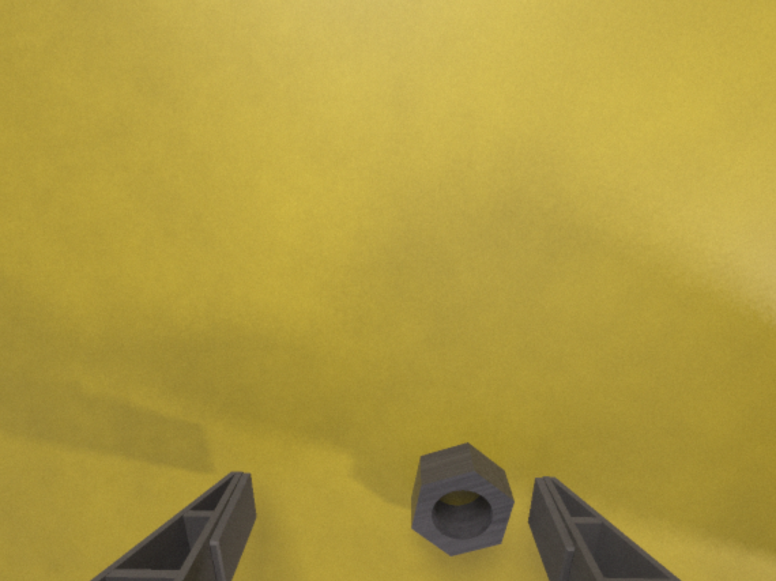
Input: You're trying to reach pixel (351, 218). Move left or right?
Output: left
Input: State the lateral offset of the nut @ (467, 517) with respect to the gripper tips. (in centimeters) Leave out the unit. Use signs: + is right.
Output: +2.2
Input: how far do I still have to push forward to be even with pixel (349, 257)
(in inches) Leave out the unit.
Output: 0.6
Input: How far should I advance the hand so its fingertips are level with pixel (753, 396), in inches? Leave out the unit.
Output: 0.3
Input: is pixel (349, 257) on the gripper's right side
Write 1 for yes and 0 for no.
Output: 0
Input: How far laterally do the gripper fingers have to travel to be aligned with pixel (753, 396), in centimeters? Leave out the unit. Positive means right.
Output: +9.9
